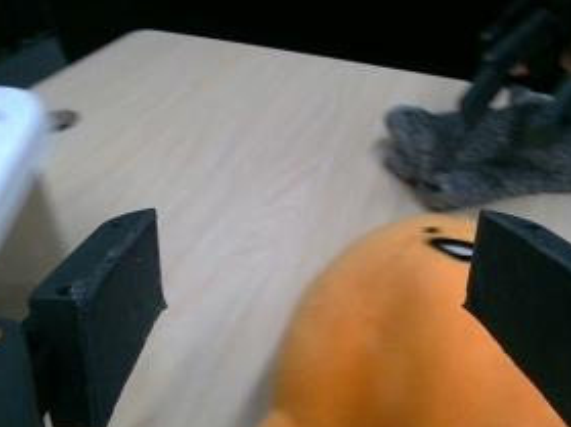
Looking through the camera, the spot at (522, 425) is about 14 cm away.
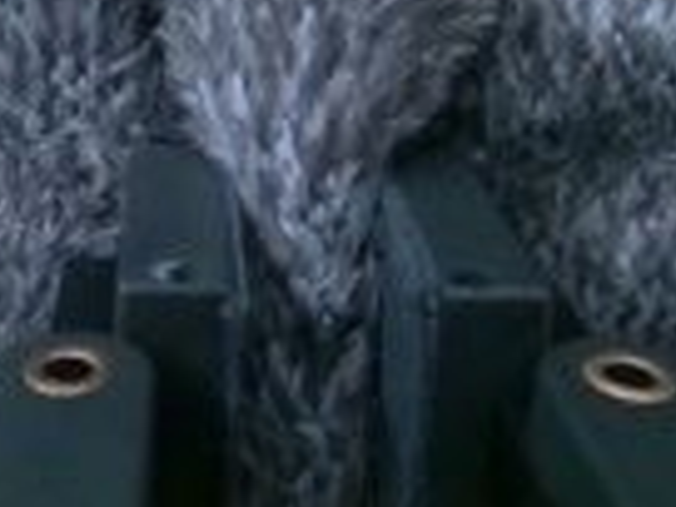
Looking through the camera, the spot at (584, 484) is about 6 cm away.
